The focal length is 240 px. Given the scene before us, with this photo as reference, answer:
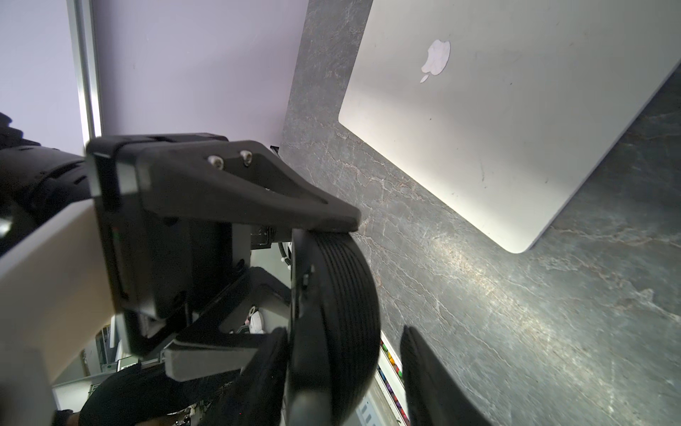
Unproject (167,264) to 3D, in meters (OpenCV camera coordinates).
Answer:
(-0.076, 0.023, 0.103)

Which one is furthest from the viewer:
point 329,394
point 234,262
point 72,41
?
point 72,41

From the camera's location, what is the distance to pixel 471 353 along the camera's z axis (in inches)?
8.18

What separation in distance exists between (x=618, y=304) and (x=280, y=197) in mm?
200

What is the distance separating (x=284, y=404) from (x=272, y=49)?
63.5cm

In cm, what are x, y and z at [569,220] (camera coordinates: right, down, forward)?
(15.1, 0.9, 15.8)

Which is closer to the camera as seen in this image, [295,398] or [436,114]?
[295,398]

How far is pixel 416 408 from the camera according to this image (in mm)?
76

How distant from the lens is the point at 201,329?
0.381 ft

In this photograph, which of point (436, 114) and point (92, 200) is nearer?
point (92, 200)

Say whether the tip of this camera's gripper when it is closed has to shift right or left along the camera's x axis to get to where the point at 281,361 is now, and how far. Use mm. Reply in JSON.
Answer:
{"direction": "left", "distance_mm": 23}

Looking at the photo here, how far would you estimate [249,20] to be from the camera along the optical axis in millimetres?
512

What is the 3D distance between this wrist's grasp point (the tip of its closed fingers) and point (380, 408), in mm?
279

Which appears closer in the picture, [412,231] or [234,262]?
[234,262]

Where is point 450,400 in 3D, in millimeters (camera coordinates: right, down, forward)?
(29, 48, 64)

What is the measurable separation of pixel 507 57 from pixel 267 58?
1.734 ft

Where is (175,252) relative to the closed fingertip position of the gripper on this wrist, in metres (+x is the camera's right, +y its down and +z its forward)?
(-0.075, -0.032, 0.011)

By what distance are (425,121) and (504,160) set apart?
0.284 ft

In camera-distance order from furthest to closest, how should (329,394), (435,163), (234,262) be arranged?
(435,163) → (234,262) → (329,394)

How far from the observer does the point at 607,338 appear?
5.61 inches

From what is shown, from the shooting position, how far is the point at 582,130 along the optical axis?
146 mm

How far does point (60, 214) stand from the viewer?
8.6cm

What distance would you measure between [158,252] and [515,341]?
0.236 m

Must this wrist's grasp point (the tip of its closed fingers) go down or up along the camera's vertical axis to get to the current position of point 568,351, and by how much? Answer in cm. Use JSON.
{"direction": "down", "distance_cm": 3.8}

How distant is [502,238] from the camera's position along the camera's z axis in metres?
0.180

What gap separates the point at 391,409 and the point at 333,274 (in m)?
0.292

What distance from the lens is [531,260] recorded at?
174mm
